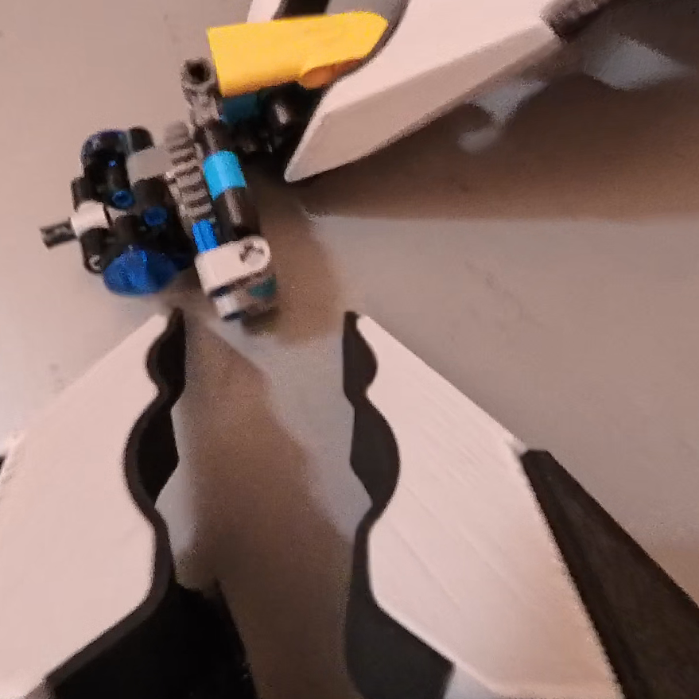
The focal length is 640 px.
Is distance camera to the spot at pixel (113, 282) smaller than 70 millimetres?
No
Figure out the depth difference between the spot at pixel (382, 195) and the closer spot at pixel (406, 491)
85 millimetres
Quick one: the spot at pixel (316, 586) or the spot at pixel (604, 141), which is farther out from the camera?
The spot at pixel (604, 141)
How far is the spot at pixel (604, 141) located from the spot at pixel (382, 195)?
63 millimetres
